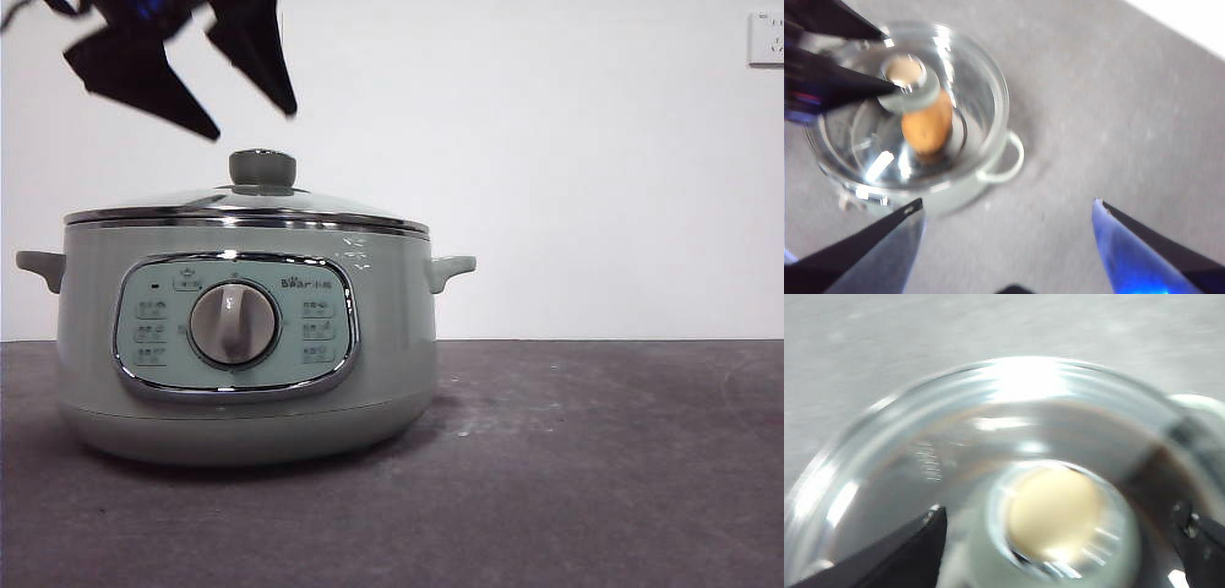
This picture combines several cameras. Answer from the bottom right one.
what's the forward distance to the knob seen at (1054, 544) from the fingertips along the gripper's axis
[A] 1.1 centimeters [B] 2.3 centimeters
A
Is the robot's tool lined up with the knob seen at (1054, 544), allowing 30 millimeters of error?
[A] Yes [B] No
A
